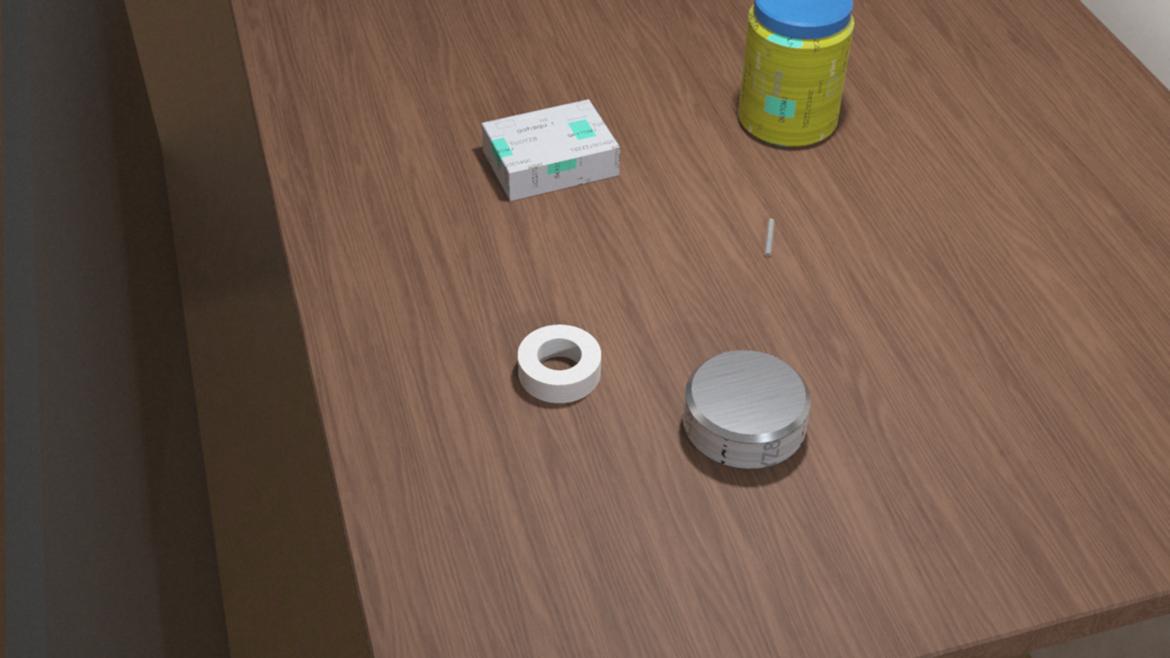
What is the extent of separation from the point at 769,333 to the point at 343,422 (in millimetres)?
316

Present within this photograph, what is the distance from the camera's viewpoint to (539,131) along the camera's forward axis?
1160 millimetres

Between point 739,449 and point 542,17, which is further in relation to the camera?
point 542,17

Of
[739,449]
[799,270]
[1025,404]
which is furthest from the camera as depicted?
[799,270]

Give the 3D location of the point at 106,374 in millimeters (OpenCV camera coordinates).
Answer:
(-403, 38, 1186)

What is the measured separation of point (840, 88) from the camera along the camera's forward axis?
1.173m

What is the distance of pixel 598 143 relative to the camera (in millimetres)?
1150

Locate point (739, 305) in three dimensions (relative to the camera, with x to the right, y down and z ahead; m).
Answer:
(0.116, -0.018, 1.060)

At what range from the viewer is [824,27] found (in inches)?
43.81

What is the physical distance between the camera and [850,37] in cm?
114.2

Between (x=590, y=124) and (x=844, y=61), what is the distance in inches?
8.44

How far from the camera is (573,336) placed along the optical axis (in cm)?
100.8

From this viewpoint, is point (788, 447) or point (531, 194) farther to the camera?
point (531, 194)

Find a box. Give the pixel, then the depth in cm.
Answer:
(550, 149), 114.3 cm

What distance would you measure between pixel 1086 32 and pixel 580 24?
1.566 ft

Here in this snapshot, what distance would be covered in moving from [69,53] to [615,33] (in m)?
0.548

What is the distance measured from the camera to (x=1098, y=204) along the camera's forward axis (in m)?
1.148

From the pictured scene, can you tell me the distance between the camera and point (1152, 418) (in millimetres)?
984
